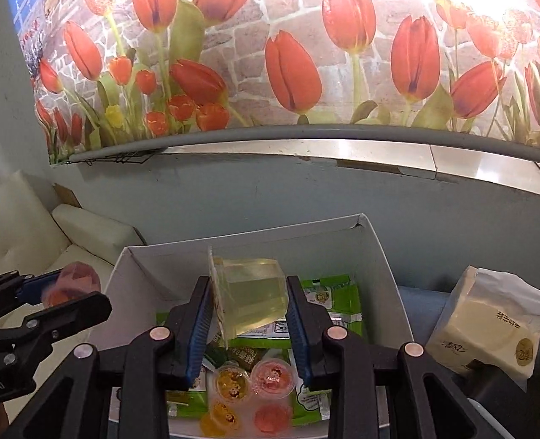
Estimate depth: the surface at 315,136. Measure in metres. ~0.301 meters.
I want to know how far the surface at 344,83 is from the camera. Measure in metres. ~0.255 meters.
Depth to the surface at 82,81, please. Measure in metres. ~0.346 meters.
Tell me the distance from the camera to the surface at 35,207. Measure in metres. ~0.798 meters.
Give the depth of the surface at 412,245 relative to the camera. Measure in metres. ~0.366 meters.
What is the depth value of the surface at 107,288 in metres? ~0.237 meters.
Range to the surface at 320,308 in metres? ~0.097 meters.
